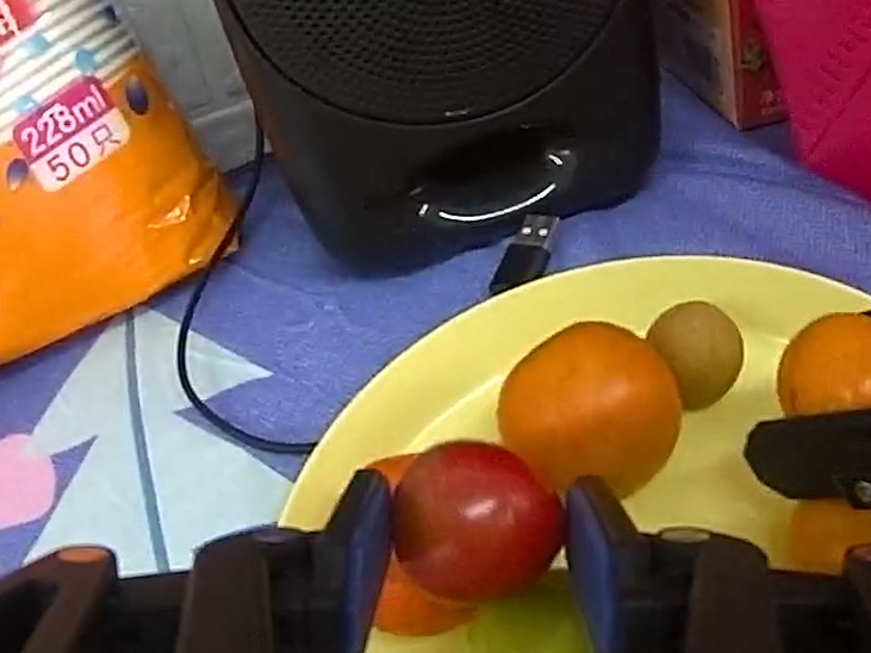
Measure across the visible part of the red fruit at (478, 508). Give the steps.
Physical size ~ 2.7 cm
Edges: (478, 442), (478, 601)
Apparent size = 601 - 442 = 159 px
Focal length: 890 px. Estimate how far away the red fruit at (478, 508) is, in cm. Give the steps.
Distance = focal length * physical size / apparent size = 890 * 2.7 / 159 = 15.1 cm
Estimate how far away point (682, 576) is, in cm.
10.4
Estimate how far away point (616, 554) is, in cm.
10.8
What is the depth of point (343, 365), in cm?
26.3
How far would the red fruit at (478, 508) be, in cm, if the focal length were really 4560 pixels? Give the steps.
Distance = focal length * physical size / apparent size = 4560 * 2.7 / 159 = 77.4 cm
